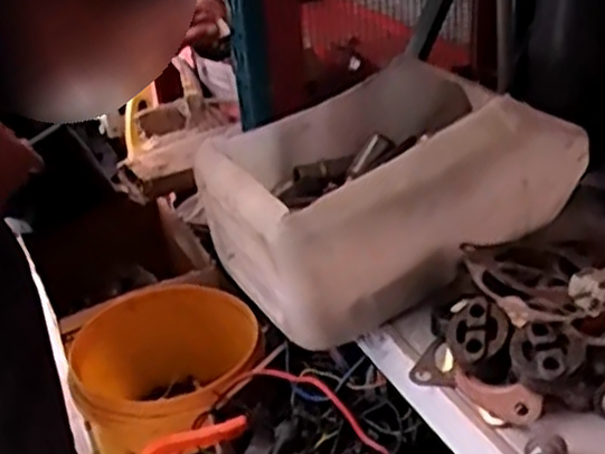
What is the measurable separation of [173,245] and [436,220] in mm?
767

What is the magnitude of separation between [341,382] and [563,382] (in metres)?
0.304

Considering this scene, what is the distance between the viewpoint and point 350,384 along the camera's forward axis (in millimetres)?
875

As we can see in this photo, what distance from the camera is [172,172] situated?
1.311 m

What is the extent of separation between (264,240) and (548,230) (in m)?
0.292

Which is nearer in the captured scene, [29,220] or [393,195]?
[393,195]

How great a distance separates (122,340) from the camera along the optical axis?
116.3 centimetres

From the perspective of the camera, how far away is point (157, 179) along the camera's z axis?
1.281 m

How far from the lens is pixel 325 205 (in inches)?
27.22

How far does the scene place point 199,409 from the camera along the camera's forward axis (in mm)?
986

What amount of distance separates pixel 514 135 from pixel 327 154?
0.254 m

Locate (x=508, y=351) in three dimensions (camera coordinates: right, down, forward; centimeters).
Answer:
(16.0, 9.7, 66.3)

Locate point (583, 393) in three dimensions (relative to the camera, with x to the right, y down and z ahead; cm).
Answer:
(20.9, 12.4, 63.9)

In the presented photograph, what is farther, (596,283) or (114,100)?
(114,100)

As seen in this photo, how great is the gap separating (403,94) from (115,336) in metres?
0.518

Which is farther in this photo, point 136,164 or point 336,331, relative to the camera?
point 136,164

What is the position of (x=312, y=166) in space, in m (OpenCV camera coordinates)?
(0.011, -0.065, 0.904)

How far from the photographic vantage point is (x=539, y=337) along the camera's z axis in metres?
0.649

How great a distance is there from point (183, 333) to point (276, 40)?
485mm

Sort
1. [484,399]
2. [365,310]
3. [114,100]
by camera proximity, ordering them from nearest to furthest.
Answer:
1. [484,399]
2. [365,310]
3. [114,100]

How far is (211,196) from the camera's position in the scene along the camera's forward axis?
80.0cm

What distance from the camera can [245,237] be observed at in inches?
30.58

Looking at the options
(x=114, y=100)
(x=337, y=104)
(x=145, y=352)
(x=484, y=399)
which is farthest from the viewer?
(x=114, y=100)
